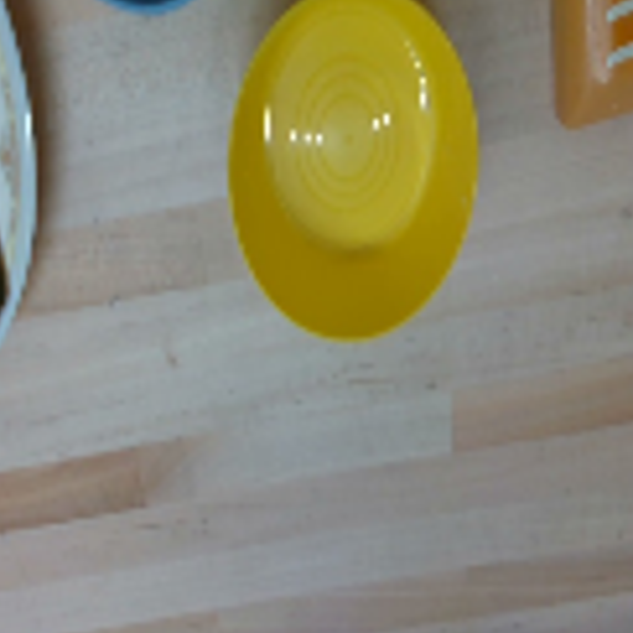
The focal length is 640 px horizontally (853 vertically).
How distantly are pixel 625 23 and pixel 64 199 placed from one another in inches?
11.87

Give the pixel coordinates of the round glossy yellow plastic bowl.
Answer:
(355, 158)

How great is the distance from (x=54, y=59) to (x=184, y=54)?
2.67 inches

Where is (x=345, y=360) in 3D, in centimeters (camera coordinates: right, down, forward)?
(1.7, 2.0, 38.2)

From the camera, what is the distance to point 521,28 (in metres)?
0.338

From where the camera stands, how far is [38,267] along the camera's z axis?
14.51 inches

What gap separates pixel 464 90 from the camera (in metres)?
0.329

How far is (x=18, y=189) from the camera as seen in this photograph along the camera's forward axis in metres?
0.350

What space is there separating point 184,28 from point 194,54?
11mm

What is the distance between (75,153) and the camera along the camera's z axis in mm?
352

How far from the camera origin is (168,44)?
0.339 metres

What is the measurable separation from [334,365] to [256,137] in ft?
0.362

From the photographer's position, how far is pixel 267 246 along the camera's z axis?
34.0 cm

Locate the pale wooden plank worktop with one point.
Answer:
[298, 485]

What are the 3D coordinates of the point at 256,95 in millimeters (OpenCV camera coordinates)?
(-31, -87, 338)

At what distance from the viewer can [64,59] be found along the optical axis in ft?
1.116
